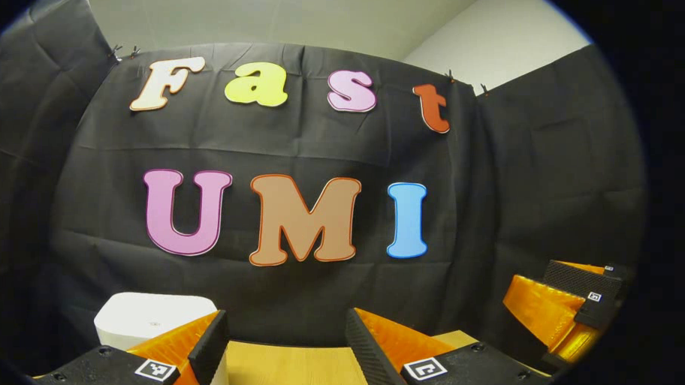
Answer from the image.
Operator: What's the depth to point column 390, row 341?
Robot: Estimated at 3.9in.
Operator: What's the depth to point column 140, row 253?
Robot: Estimated at 20.2in.
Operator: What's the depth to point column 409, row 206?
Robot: Estimated at 29.1in.
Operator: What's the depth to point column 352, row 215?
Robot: Estimated at 27.8in.
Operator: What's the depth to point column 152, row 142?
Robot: Estimated at 22.9in.
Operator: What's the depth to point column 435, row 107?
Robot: Estimated at 32.6in.
